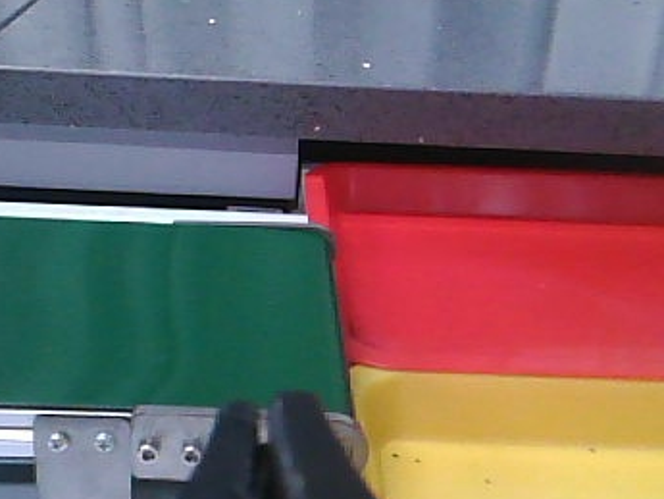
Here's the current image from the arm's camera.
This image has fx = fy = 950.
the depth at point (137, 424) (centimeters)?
32.3
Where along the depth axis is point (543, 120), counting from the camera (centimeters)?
61.7
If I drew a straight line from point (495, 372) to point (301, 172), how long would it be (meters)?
0.256
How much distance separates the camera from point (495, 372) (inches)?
16.9
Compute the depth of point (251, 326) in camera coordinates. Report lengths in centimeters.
37.8
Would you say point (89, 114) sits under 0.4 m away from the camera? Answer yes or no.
No.
